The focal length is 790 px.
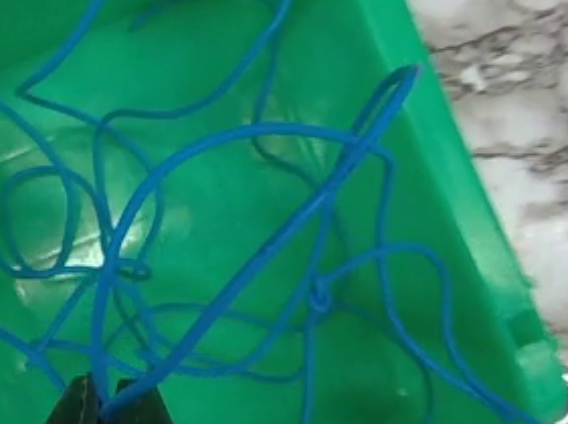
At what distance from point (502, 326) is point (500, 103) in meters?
0.108

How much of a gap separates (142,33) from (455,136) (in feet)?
0.347

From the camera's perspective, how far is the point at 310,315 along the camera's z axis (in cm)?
23.8

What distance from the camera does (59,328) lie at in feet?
0.730

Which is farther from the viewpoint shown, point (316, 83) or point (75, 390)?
point (316, 83)

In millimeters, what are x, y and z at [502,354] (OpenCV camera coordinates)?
(45, 30, 173)

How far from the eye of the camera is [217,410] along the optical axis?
23.2 cm

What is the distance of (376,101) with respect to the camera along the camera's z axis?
17.8 cm

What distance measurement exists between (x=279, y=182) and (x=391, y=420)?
78 mm

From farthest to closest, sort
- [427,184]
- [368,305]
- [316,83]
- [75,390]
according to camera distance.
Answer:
[368,305]
[316,83]
[427,184]
[75,390]

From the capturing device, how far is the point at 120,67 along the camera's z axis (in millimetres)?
234

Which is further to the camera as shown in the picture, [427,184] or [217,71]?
[217,71]

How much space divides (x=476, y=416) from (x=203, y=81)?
120 millimetres

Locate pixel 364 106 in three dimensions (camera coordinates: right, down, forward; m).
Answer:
(0.017, -0.023, 0.185)

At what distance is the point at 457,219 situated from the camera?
0.170 meters

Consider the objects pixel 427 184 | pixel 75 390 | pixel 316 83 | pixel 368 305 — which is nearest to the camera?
pixel 75 390

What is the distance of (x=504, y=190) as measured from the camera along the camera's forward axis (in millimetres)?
258

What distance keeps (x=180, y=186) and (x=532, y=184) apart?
0.356 ft

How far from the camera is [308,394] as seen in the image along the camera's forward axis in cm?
23.6

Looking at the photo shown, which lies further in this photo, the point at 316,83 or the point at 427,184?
the point at 316,83

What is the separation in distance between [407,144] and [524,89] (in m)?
0.102

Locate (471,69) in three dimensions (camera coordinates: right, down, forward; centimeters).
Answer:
(5.6, -4.2, 26.0)

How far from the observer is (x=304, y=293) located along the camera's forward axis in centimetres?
23.8
